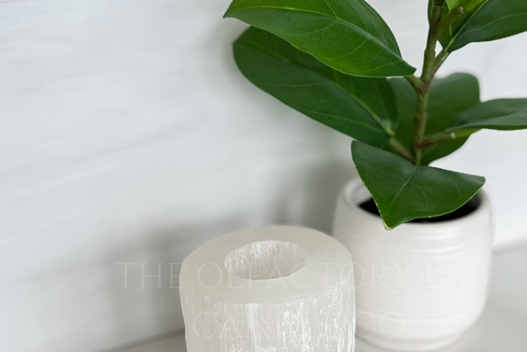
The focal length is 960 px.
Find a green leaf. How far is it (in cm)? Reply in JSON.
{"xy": [317, 88], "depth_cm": 51.0}
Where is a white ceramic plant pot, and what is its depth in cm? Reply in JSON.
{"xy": [415, 273], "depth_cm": 50.5}
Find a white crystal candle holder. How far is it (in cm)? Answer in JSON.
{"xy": [268, 335], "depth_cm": 43.4}
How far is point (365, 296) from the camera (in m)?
0.52
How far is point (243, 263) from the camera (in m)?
0.48
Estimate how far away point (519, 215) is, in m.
0.69
